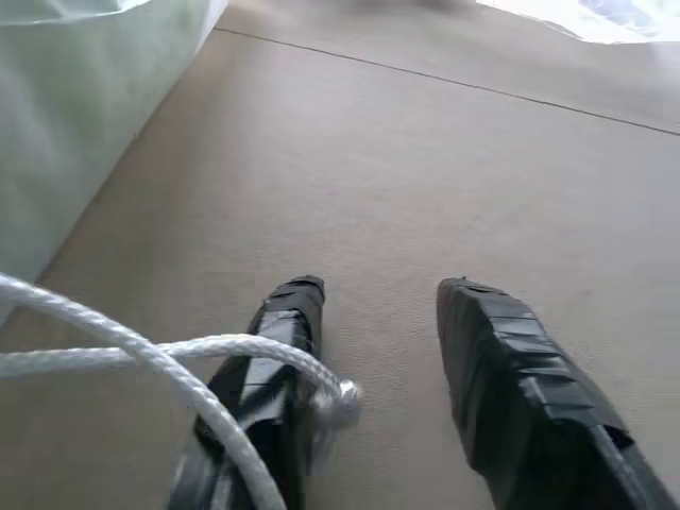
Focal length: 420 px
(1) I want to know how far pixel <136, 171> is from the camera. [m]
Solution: 0.132m.
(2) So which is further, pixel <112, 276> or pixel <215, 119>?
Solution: Pixel <215, 119>.
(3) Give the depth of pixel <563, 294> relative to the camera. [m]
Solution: 0.126m.
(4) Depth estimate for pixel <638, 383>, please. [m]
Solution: 0.110m.
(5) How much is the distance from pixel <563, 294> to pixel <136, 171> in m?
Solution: 0.138m.
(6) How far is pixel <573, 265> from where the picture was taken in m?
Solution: 0.135m.
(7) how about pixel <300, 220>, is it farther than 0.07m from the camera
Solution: Yes.
